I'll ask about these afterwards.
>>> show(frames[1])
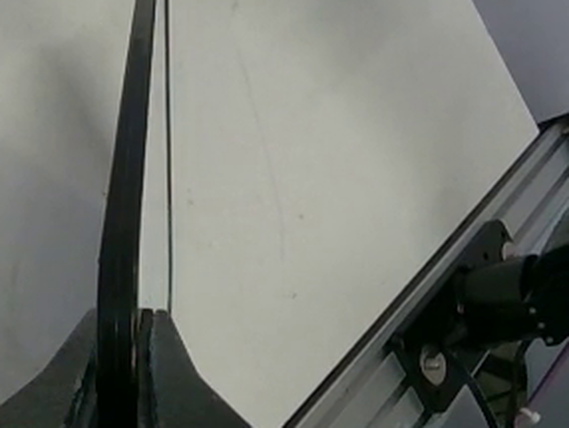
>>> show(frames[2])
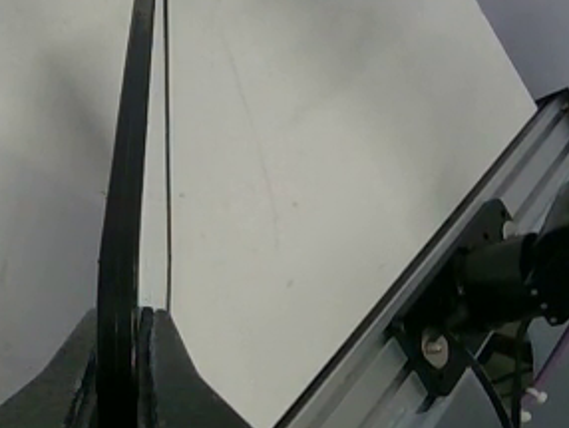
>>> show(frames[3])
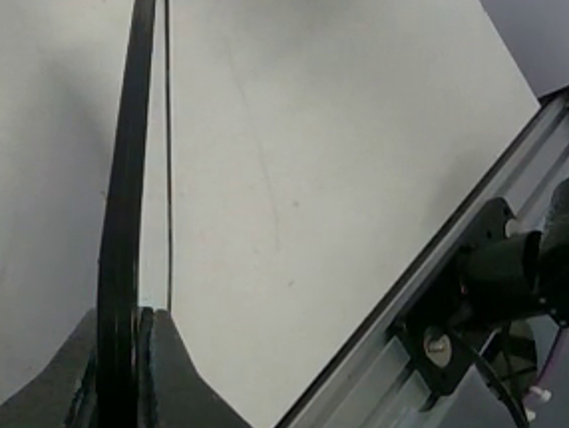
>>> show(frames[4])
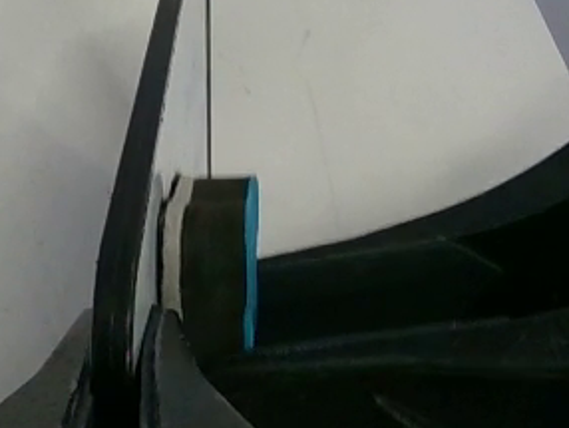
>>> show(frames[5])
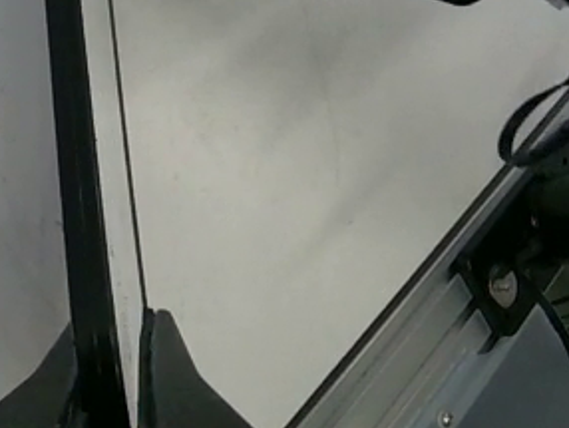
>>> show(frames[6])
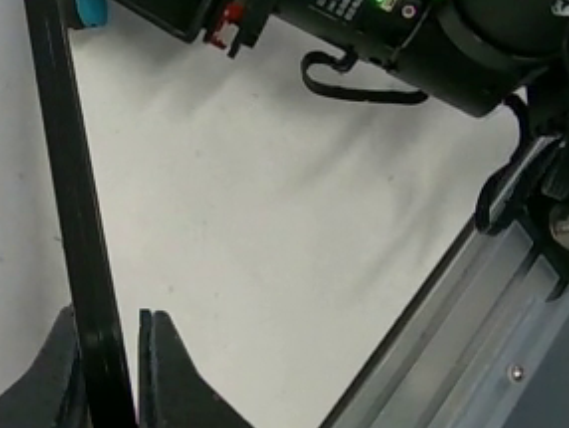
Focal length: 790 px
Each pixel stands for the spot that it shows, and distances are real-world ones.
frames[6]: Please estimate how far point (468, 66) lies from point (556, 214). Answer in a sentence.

Taking depth into account, point (468, 66) and point (556, 214) are 8.7 in apart.

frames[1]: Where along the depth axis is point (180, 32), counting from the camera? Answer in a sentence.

Judging by eye, point (180, 32) is 20.0 in from the camera.

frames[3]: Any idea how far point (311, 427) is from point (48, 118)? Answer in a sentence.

The actual distance between point (311, 427) and point (48, 118) is close to 9.8 in.

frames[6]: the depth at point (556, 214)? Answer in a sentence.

Point (556, 214) has a depth from the camera of 20.6 in.

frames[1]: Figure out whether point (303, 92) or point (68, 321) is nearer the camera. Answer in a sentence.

Between point (68, 321) and point (303, 92), the one that comes first in depth is point (68, 321).

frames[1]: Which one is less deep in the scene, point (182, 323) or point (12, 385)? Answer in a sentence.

Point (182, 323) and point (12, 385) differ in depth, and the closer of them is point (12, 385).

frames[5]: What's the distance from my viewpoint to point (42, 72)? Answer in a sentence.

Measured from the camera, point (42, 72) is 14.4 in away.

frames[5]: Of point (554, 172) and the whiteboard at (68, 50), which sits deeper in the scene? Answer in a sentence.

Of the pair point (554, 172) and the whiteboard at (68, 50), the one farther out is point (554, 172).

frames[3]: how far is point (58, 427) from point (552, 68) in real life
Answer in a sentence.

The estimated distance from point (58, 427) to point (552, 68) is 33.2 in.

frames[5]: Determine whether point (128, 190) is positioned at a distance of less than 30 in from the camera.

yes

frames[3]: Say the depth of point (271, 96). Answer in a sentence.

Seen from the camera, point (271, 96) lies at a depth of 21.8 in.

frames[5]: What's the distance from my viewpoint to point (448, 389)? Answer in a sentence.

Point (448, 389) appears at a camera distance of 20.8 in.

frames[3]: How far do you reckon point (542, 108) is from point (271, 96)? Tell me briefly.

Straight-line distance, point (542, 108) to point (271, 96): 15.5 in.

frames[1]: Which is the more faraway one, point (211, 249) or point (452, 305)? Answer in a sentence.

Between point (211, 249) and point (452, 305), the greater distance from the camera belongs to point (452, 305).

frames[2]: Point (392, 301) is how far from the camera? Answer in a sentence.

The estimated depth of point (392, 301) from the camera is 23.0 in.

